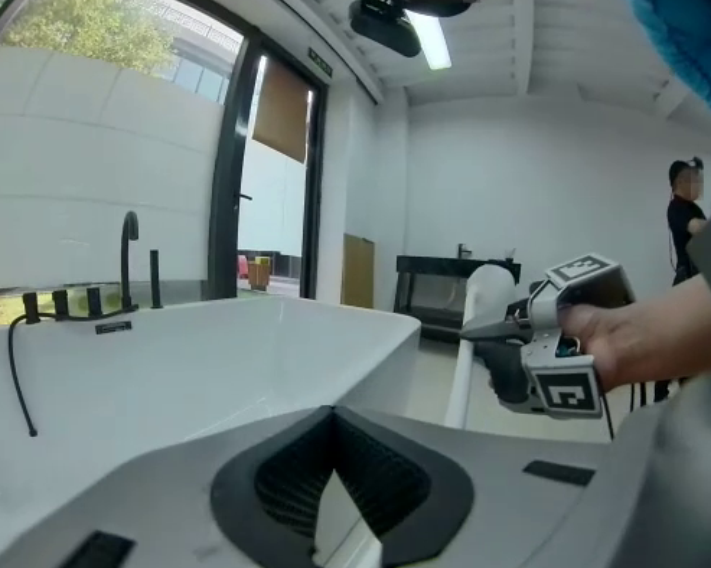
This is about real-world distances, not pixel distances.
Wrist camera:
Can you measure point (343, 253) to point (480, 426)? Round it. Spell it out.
one hundred fifty centimetres
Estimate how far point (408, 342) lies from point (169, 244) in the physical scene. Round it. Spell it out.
one hundred twenty-six centimetres
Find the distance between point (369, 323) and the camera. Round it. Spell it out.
seventy-eight centimetres
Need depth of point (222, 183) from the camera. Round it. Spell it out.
one hundred twelve centimetres
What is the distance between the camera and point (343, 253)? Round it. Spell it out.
one hundred eighty centimetres
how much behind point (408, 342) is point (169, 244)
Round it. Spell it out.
thirty-eight centimetres
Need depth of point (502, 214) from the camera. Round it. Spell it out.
one hundred eighty-six centimetres
